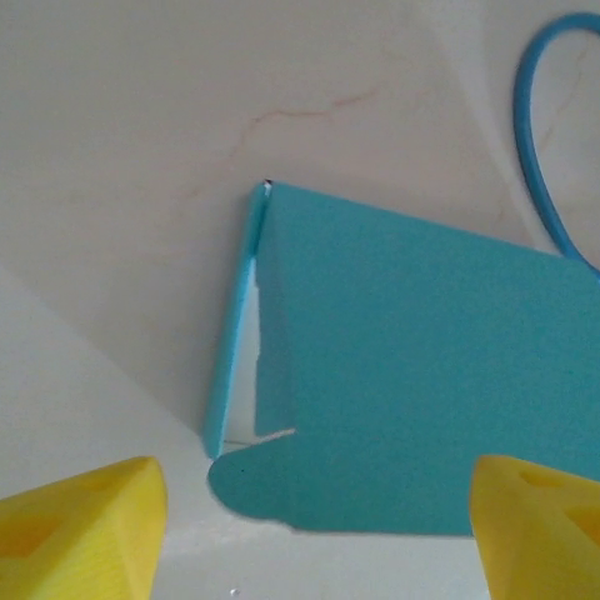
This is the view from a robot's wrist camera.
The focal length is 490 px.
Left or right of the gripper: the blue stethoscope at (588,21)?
right

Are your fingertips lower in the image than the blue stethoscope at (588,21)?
yes

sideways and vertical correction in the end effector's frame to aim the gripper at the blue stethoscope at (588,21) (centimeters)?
17.3 right / 9.7 up

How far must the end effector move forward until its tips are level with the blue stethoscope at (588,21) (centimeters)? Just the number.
28.6

